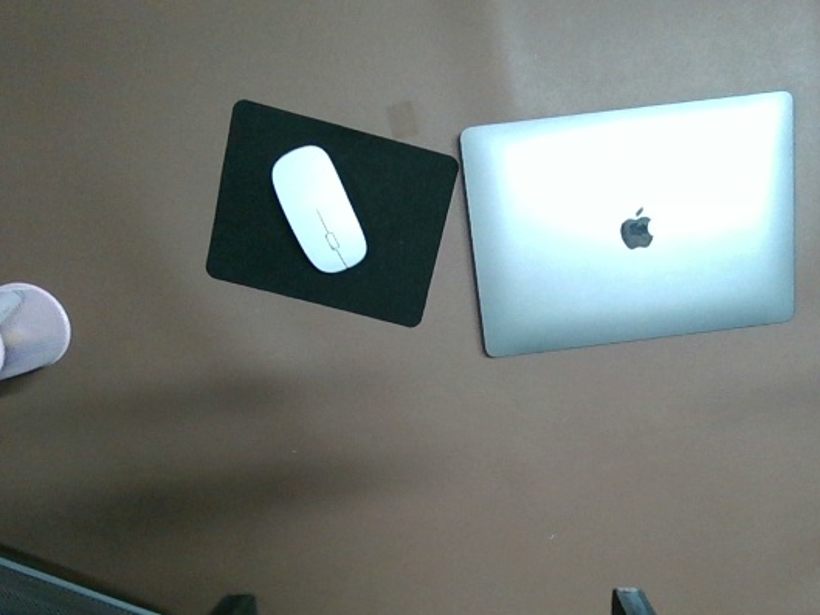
Input: Ignore everything else; how wide is the silver-grey laptop? A rough figure will do.
Output: I'd estimate 8 inches.
Input: How much length does the silver-grey laptop have? A rough figure will do.
Output: Estimated 12 inches.
